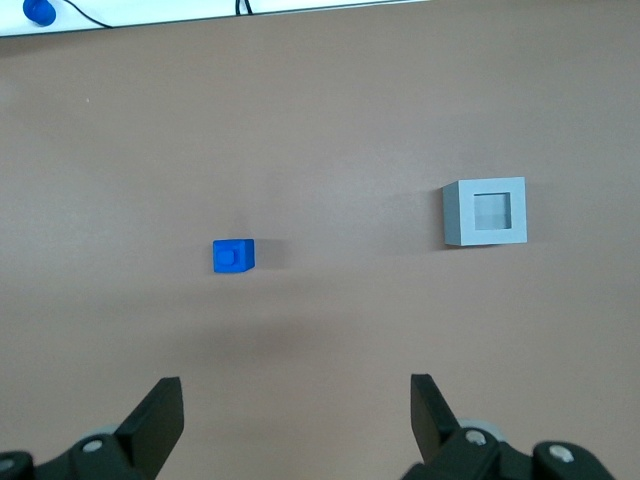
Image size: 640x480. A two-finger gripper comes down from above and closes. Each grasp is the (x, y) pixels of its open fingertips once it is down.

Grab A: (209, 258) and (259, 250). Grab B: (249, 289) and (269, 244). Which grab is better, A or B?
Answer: A

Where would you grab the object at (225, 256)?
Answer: [[232, 228], [237, 282]]

